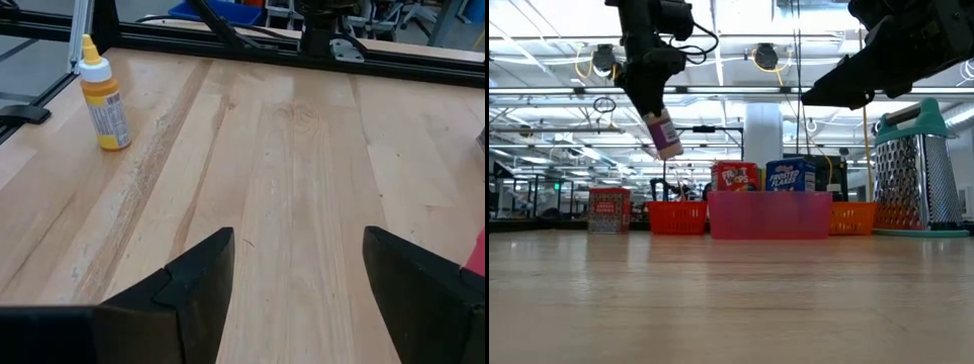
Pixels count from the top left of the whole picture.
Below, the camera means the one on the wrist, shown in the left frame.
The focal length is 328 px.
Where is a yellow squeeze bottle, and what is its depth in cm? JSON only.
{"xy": [104, 96], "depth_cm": 32.2}
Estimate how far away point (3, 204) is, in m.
0.298
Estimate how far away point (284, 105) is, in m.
0.470
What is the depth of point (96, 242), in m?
0.277
